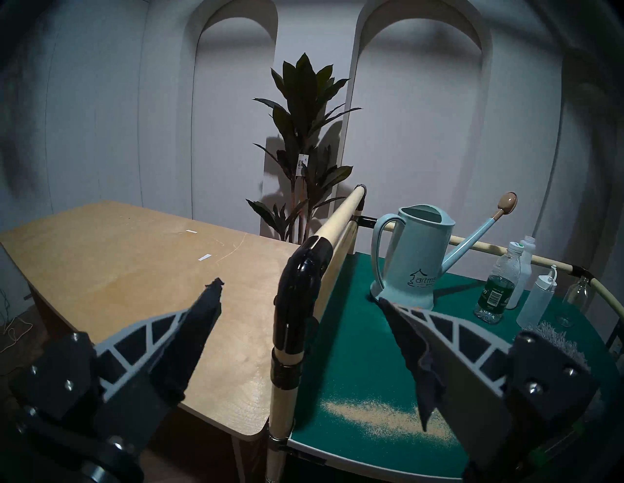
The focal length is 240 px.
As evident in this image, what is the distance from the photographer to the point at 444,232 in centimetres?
42.2

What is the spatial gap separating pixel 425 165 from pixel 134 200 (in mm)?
2373

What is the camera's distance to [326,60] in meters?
1.295

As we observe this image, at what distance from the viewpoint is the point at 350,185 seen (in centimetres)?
168.2

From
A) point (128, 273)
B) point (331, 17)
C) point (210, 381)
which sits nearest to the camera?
point (210, 381)

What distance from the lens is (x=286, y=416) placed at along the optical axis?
234mm

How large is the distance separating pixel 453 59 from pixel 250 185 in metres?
1.659

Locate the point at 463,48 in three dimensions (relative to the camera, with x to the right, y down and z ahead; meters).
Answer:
(0.984, -1.197, 1.195)

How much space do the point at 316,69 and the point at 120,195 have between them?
1.826 m

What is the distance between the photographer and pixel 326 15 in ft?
3.952

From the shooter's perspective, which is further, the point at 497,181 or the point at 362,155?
the point at 362,155

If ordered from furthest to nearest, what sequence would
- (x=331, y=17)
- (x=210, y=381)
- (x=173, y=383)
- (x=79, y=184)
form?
(x=79, y=184)
(x=331, y=17)
(x=210, y=381)
(x=173, y=383)

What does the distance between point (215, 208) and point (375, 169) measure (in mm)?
1375

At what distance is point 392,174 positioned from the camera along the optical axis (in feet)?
5.157

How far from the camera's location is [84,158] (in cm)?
142.2

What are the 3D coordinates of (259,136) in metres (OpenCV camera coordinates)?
(-0.350, -0.770, 1.730)

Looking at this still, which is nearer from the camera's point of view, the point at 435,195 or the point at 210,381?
the point at 210,381

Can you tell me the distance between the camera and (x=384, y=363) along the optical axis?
14.22 inches

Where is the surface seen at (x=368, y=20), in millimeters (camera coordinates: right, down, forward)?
(402, -1427, 1304)

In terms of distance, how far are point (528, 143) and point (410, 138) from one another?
2.298ft

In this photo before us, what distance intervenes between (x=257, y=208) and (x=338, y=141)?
2.107 feet

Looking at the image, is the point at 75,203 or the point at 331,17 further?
the point at 75,203

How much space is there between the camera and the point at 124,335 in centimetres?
6.5
